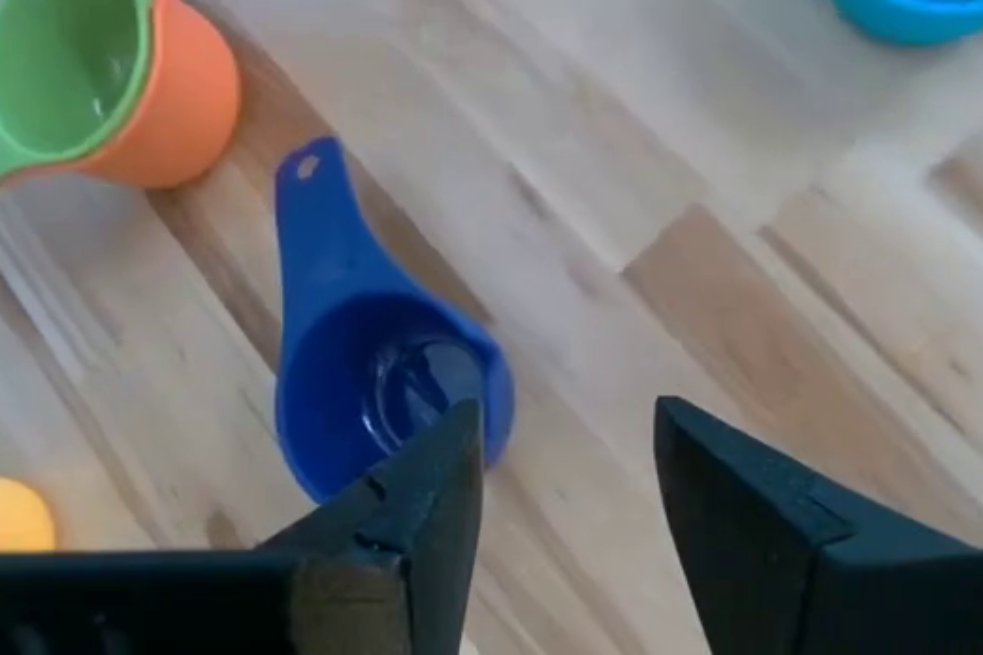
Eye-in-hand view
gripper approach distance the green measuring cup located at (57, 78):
175 mm
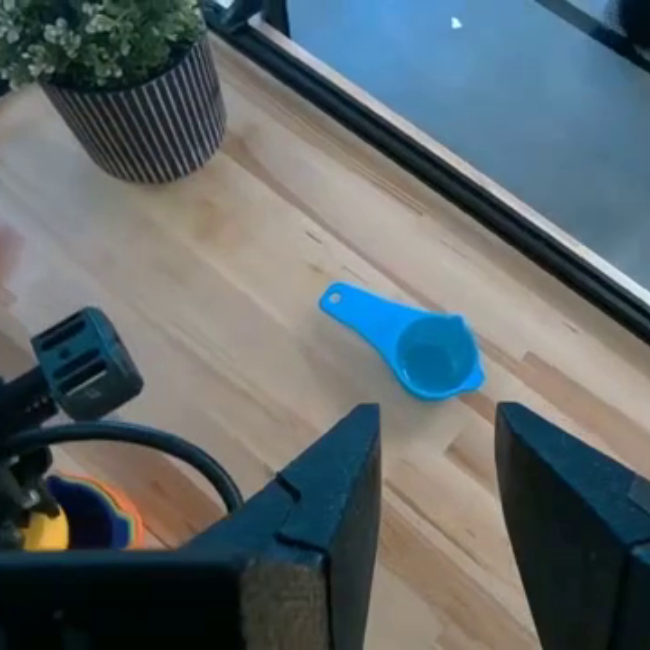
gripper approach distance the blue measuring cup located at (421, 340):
330 mm
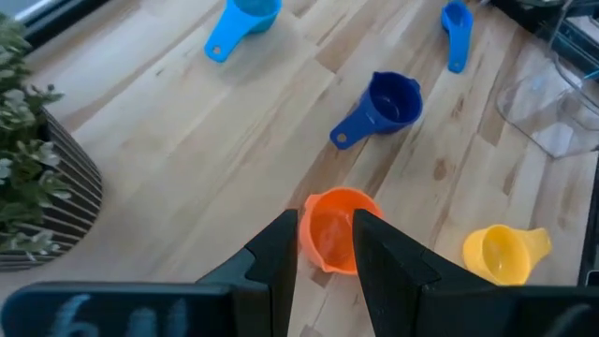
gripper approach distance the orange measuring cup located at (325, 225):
206 mm
